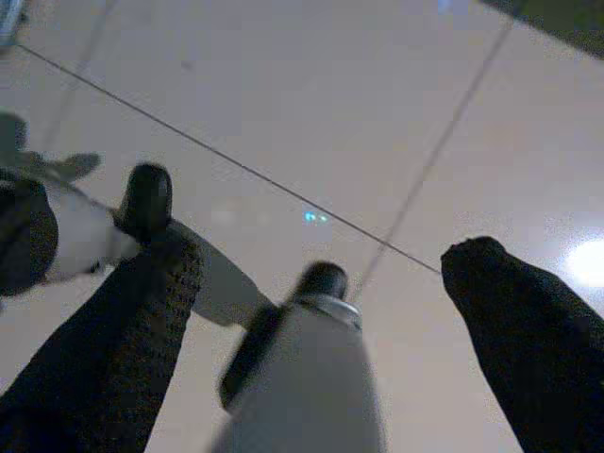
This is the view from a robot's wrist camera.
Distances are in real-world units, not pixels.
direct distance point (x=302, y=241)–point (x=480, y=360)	516 millimetres
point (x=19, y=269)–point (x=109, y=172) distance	380 millimetres
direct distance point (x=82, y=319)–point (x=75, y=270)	374 millimetres
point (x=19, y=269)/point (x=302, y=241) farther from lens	Point (x=302, y=241)
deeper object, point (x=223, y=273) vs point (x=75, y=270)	Point (x=223, y=273)
